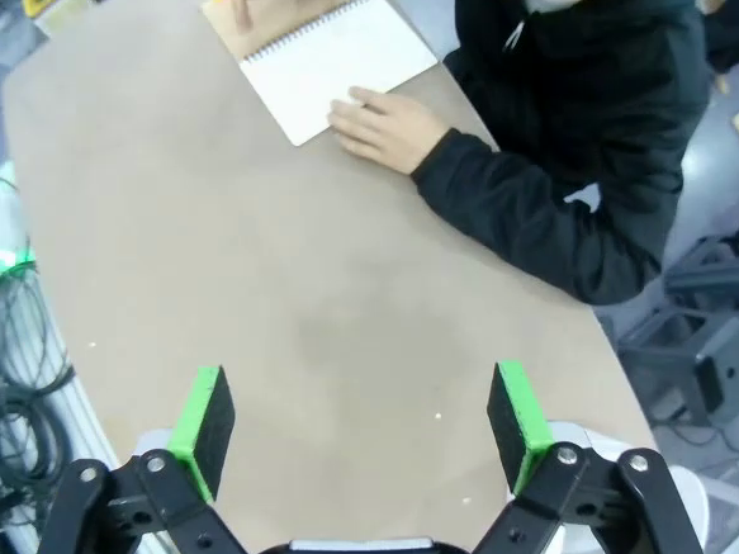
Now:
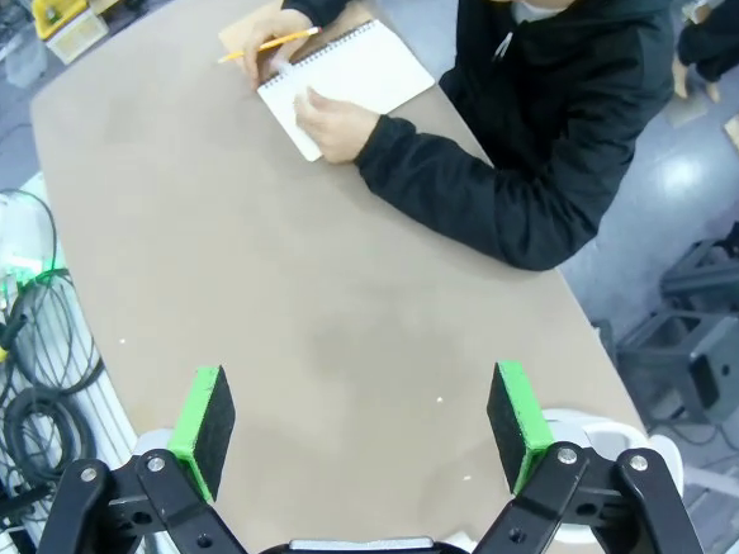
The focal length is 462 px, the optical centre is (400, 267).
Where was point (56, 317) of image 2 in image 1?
[30, 312]
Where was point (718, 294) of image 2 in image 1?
[724, 293]
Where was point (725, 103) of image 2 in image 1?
[734, 95]
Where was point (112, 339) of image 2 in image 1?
[80, 342]
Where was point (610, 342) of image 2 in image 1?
[613, 340]
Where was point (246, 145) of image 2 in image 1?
[227, 128]
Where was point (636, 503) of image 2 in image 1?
on the gripper
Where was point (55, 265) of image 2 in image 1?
[28, 257]
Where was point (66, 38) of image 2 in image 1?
[54, 16]
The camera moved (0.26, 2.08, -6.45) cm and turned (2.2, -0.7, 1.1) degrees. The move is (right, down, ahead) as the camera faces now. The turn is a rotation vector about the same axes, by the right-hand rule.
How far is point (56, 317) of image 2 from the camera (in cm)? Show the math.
Same point in image 1: (30, 312)
Lens distortion: too large to triangulate
Depth by eye ≈ 66.9 cm
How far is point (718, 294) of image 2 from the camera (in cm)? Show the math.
Same point in image 1: (724, 293)
Lens distortion: too large to triangulate
Depth by eye ≈ 125.0 cm
